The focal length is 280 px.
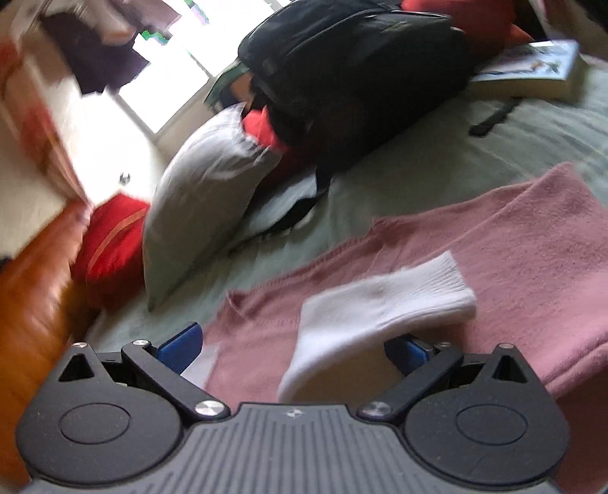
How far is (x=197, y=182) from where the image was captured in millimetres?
519

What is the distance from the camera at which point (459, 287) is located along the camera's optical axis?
0.347 feet

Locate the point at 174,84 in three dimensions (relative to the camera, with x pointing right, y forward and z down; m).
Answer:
(-1.024, 1.923, -1.525)

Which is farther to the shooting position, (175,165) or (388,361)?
(175,165)

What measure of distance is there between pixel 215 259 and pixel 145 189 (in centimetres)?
183.1

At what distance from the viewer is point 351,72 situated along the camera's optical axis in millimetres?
290

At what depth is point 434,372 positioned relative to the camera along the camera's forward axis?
72 millimetres

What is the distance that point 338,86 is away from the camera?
0.987 feet

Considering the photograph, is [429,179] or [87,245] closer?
[429,179]

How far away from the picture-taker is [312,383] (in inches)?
4.42

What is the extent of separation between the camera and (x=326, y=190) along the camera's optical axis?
0.400 metres

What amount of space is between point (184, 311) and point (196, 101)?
2.199 m

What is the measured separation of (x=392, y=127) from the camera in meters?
0.368

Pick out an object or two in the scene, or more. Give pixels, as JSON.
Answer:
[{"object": "book", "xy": [532, 73]}]

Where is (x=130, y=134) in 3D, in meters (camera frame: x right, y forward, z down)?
(-1.438, 1.994, -1.116)

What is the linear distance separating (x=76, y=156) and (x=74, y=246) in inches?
29.71

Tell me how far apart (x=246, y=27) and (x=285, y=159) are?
2.064 metres

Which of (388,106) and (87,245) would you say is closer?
(388,106)
